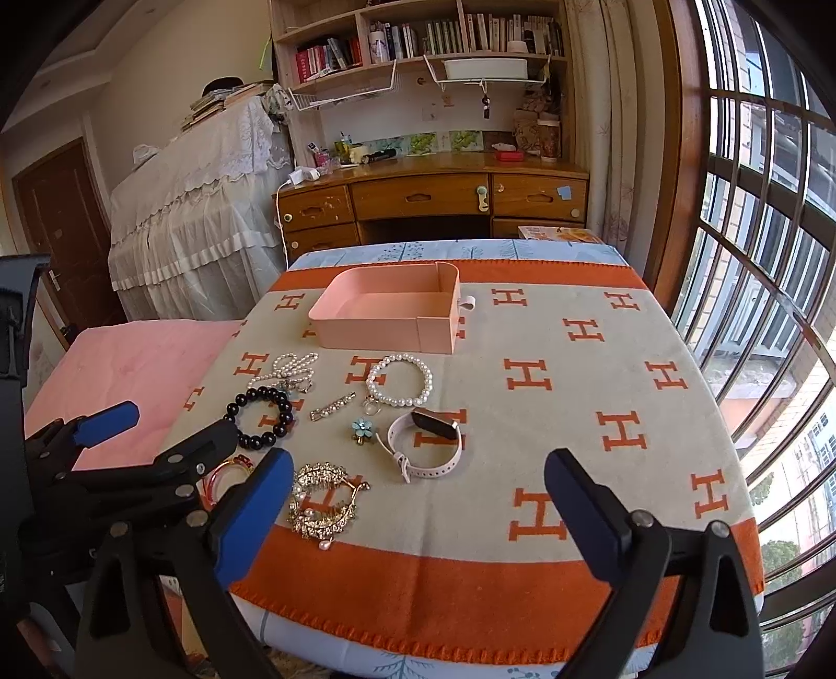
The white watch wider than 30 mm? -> yes
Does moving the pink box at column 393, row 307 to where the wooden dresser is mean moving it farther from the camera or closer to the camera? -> farther
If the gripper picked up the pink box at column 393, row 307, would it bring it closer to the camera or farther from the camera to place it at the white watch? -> closer
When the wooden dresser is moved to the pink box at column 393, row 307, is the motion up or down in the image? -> down
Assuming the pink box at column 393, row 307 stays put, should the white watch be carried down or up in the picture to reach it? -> up
